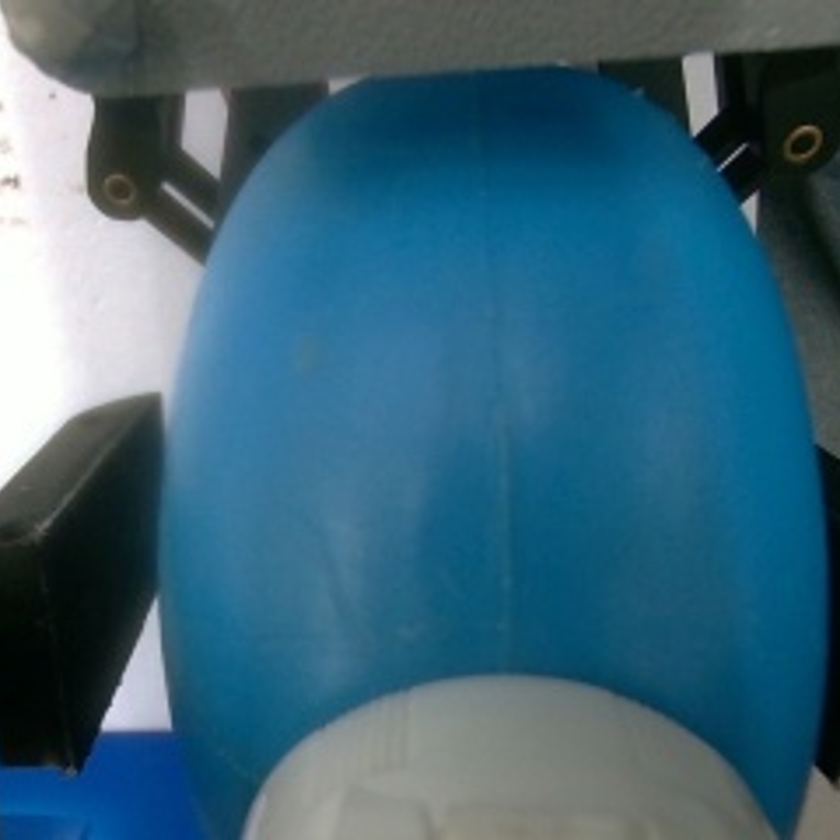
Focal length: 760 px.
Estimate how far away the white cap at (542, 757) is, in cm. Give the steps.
Physical size: about 3.2 cm
Edges: (285, 757), (719, 757)
Size in the image = 719 - 285 = 434 px
Depth = focal length * physical size / size in the image = 760 * 3.2 / 434 = 5.6 cm
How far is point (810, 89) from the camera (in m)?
0.098
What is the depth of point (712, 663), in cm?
6.1
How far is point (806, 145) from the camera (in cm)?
10.3
